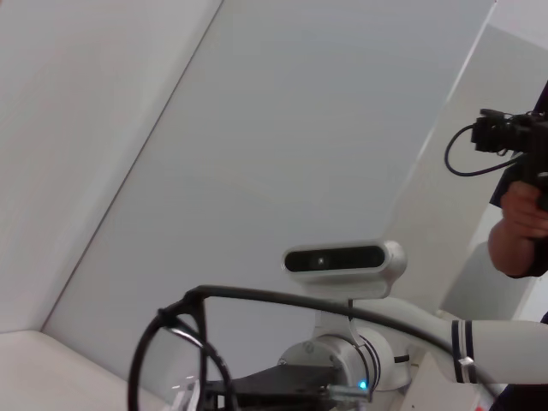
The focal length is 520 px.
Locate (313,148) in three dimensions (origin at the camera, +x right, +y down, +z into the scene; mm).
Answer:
(69, -91, 797)

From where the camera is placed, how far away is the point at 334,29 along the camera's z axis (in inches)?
32.51

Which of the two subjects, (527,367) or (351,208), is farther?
(351,208)

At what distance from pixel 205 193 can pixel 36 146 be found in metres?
0.27

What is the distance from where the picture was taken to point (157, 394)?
2.490 ft

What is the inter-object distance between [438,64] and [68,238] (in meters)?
0.60

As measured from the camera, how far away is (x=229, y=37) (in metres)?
0.84

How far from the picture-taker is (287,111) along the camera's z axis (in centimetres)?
81.2

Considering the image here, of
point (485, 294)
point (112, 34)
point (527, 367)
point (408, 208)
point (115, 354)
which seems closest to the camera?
point (527, 367)

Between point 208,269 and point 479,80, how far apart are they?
4.434ft

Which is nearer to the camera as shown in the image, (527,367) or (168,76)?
(527,367)

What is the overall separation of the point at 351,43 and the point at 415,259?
3.471 ft

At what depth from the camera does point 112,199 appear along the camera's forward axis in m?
0.81

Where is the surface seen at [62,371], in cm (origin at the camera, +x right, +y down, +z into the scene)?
(-26.6, 21.1, 67.8)

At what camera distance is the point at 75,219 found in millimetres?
733

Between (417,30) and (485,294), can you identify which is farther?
(485,294)

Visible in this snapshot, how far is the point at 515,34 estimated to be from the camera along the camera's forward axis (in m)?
1.78

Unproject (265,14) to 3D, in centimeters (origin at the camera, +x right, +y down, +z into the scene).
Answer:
(-0.6, -31.3, 84.6)

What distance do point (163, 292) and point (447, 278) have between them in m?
1.20

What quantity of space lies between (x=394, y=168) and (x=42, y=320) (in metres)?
0.57

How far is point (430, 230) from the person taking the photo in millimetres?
1720

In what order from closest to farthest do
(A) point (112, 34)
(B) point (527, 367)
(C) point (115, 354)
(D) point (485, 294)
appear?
1. (B) point (527, 367)
2. (A) point (112, 34)
3. (C) point (115, 354)
4. (D) point (485, 294)

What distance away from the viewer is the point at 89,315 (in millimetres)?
782
